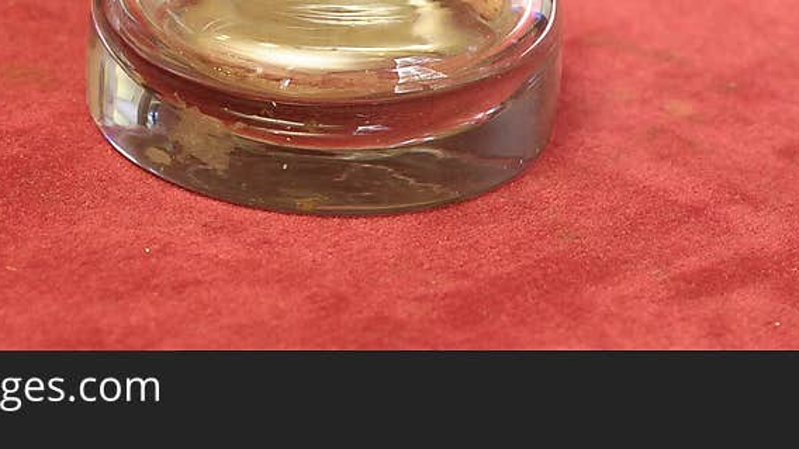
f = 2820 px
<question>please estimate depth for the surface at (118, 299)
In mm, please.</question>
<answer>Approximately 593 mm</answer>
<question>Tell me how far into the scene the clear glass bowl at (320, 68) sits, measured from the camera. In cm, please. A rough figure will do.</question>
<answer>Approximately 61 cm</answer>
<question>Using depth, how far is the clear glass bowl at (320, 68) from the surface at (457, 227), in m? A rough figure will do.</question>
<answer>Approximately 0.05 m</answer>
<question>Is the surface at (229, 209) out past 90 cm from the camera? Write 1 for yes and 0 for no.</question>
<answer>0</answer>
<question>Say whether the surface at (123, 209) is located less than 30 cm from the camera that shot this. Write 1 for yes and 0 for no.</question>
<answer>0</answer>
